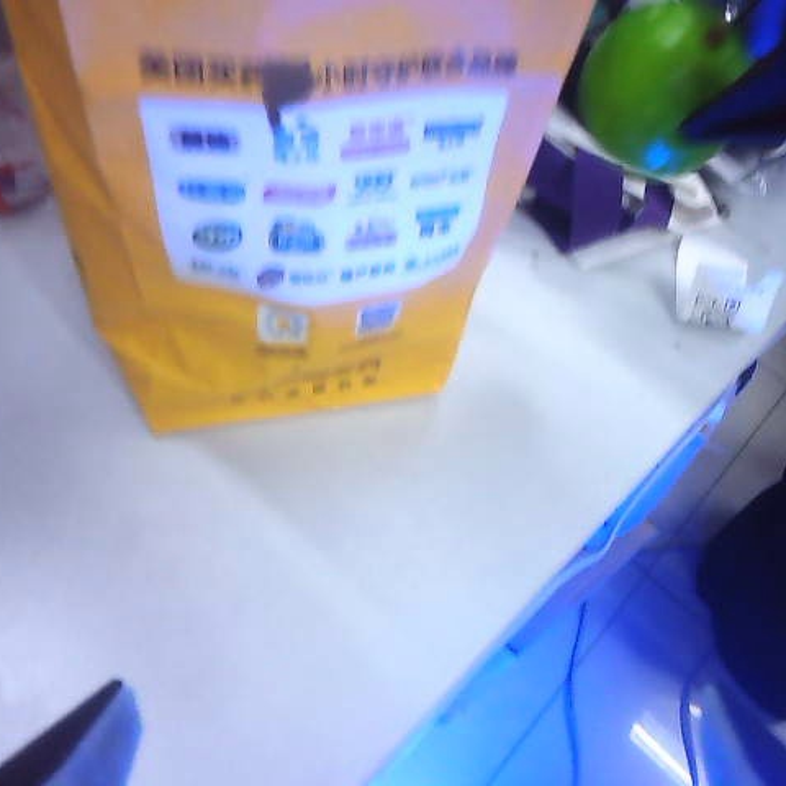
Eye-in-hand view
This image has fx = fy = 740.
tcp to the bag at column 289, row 179 along the approach axis, how far
(Unit: millimeters) A rough figure will do. Answer in JSON.

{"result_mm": 179}

is the bag at column 289, row 179 more right than the gripper fingers
Answer in JSON.

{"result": false}

